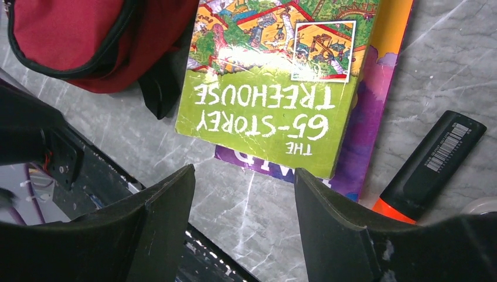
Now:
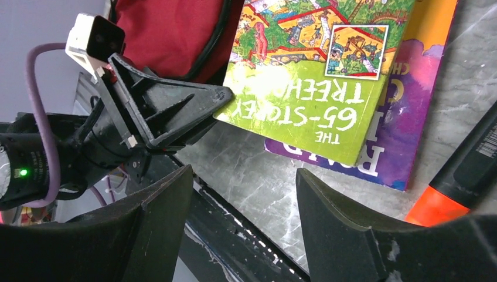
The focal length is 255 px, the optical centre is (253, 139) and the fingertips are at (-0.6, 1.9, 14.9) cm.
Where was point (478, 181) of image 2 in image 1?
[425, 195]
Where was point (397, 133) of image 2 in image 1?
[351, 144]
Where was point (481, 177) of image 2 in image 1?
[428, 191]
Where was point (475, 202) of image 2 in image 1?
[421, 215]
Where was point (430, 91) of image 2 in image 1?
[383, 101]
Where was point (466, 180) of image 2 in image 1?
[414, 193]
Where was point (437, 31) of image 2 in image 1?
[392, 36]
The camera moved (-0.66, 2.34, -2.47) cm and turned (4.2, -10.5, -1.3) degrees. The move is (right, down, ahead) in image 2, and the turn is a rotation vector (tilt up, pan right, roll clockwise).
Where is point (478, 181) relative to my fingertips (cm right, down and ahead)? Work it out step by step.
Match in image 1: (425, 195)
Lens distortion: small
Corrected for the turn = (425, 195) rotated by (-4.2, 10.5, 1.3) degrees = (507, 231)
Disparity in y = 231 - 181 = 50 px
Pixels from centre = 231 - 139 = 92 px
Depth = (focal length × move down - pixels from centre × move ahead) / disparity = (255 × 2.34 - 92 × (-2.47)) / 50 = (596.7 - (-227.24)) / 50 = 823.94 / 50 = 16.5 cm
Right of the camera ≈ 14.8 cm
Down from the camera ≈ 2.7 cm
From the fingertips = (right, down, depth) - fingertips = (14.8, 2.7, 16.5) - (-0.6, 1.9, 14.9) = (15.4, 0.8, 1.6) cm
Between the fingers? no
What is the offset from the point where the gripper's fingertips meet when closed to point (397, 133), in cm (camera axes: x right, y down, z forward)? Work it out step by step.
Match in image 1: (351, 144)
Lens distortion: small
Corrected for the turn = (351, 144) rotated by (-4.2, 10.5, 1.3) degrees = (410, 167)
Disparity in y = 167 - 133 = 34 px
Pixels from centre = 167 - 139 = 28 px
Depth = (focal length × move down - pixels from centre × move ahead) / disparity = (255 × 2.34 - 28 × (-2.47)) / 34 = (596.7 - (-69.16)) / 34 = 665.86 / 34 = 19.6 cm
Right of the camera = (x - centre x) × depth / focal length = (397 - 253) × 19.6 / 255 = 11.1 cm
Down from the camera = (y - centre y) × depth / focal length = (133 - 139) × 19.6 / 255 = -0.5 cm
From the fingertips = (right, down, depth) - fingertips = (11.1, -0.5, 19.6) - (-0.6, 1.9, 14.9) = (11.7, -2.4, 4.7) cm
Between the fingers? no
